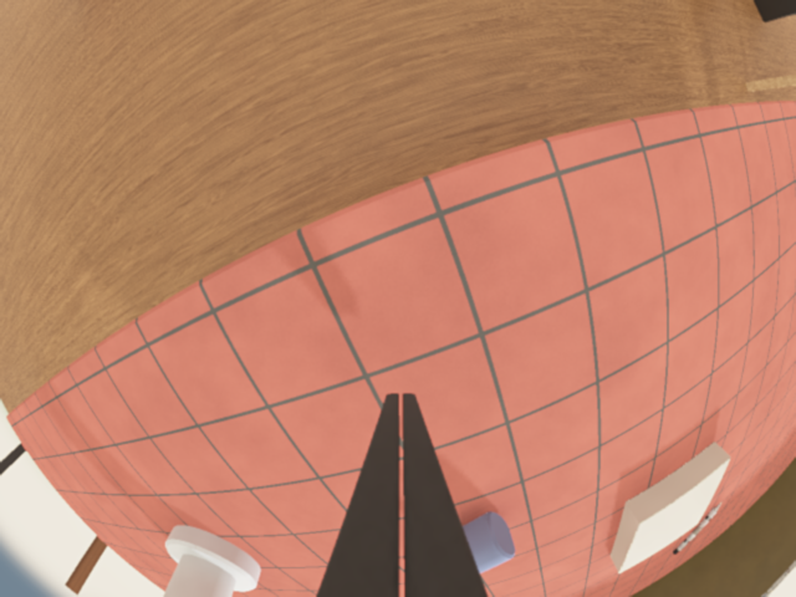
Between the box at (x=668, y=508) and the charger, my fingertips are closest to the charger.
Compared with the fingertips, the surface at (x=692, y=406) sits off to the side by 8.3 inches to the right.
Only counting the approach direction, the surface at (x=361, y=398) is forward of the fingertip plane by 0.7 inches.
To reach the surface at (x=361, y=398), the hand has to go left.
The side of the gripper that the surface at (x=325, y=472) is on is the left.
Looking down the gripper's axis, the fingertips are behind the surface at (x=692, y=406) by 0.9 inches.
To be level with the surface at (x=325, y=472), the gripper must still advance 0.7 inches.
